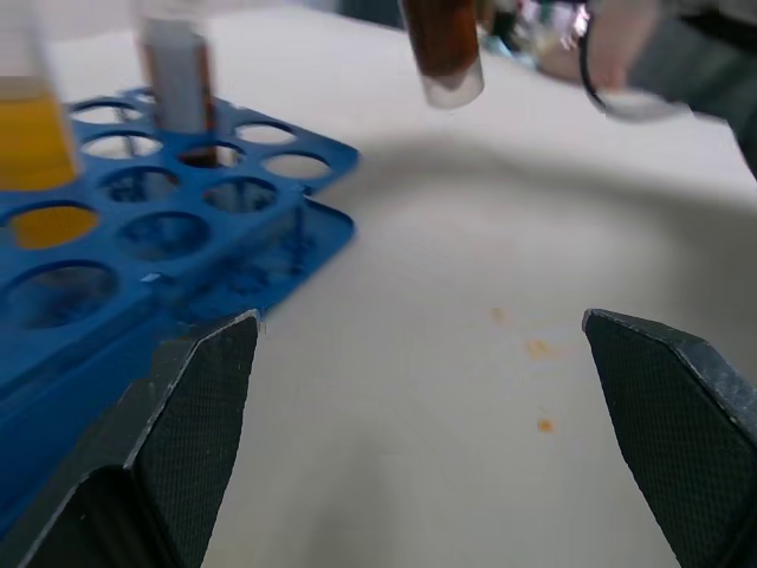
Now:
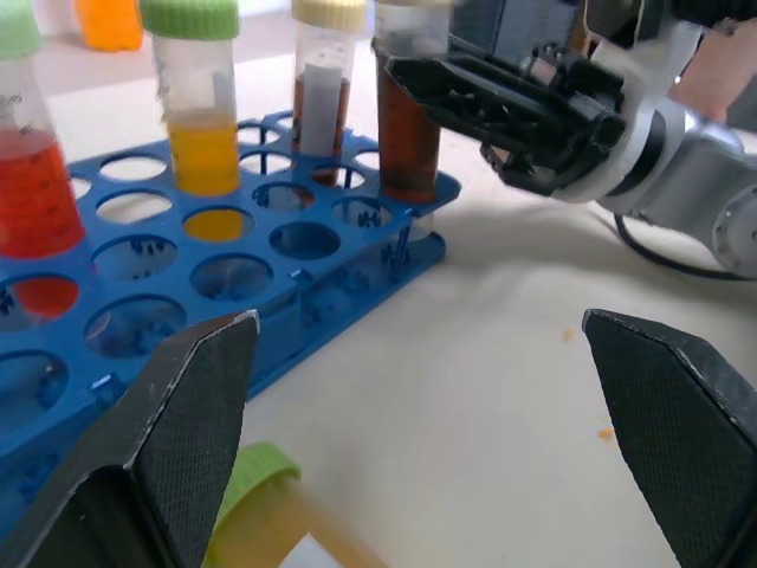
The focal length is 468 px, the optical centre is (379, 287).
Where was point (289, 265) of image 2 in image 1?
[143, 269]
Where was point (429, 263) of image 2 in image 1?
[339, 247]
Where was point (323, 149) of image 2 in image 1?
[191, 125]
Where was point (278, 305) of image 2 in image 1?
[135, 320]
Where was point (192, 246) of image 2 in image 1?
[4, 259]
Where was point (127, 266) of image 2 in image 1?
out of view
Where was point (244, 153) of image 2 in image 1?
[88, 135]
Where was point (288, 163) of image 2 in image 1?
[152, 146]
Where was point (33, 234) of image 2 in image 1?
out of view
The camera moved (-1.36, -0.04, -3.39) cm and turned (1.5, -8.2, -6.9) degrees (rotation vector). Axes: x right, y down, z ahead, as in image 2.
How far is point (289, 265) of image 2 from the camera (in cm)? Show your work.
Match in image 1: (143, 269)
Lens distortion: small
Without the rotation = (143, 269) rotated by (-1.5, 8.2, 6.9) degrees = (225, 259)
Shift in x = 225 − 289 = -64 px
Pixels from centre = 225 − 379 = -154 px
Depth = (focal length × move right − pixels from centre × move ahead) ÷ shift = (468 × (-1.36) − (-154) × (-3.39)) ÷ (-64) = (-636.48 − 522.06) ÷ (-64) = -1158.54 ÷ (-64) = 18.1 cm
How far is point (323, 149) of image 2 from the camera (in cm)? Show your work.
Match in image 1: (191, 125)
Lens distortion: small
Without the rotation = (191, 125) rotated by (-1.5, 8.2, 6.9) degrees = (285, 129)
Shift in x = 285 − 323 = -38 px
Pixels from centre = 285 − 379 = -94 px
Depth = (focal length × move right − pixels from centre × move ahead) ÷ shift = (468 × (-1.36) − (-94) × (-3.39)) ÷ (-38) = (-636.48 − 318.66) ÷ (-38) = -955.14 ÷ (-38) = 25.1 cm
